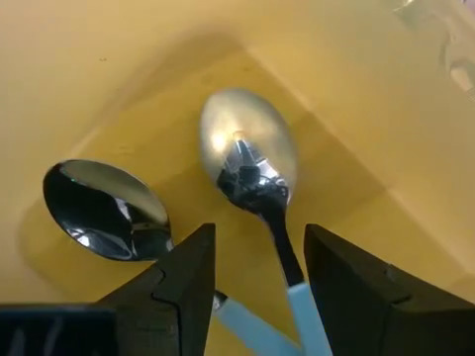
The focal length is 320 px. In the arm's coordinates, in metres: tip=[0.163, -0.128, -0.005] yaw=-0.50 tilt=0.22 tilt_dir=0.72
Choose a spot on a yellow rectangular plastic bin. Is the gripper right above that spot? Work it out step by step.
Yellow rectangular plastic bin: pixel (56, 79)
Spot straight below the gripper: (258, 230)
Offset right in the image ≈ -0.069 m
Offset up in the image ≈ 0.053 m
Image right, in the arm's axes = (cos(yaw), sin(yaw)) = (cos(-0.50), sin(-0.50)) = (0.878, -0.479)
Image up, in the arm's axes = (-sin(yaw), cos(yaw)) = (0.479, 0.878)
Move = offset right * image right + offset up * image up = -0.069 * (0.878, -0.479) + 0.053 * (0.479, 0.878) = (-0.035, 0.080) m
Target = tip + move = (0.163, -0.128) + (-0.035, 0.080) = (0.128, -0.048) m
Distance to move = sqrt((-0.035)^2 + 0.080^2) = 0.087 m
Lined up (within 0.02 m)? 0.087 >= 0.02, so no
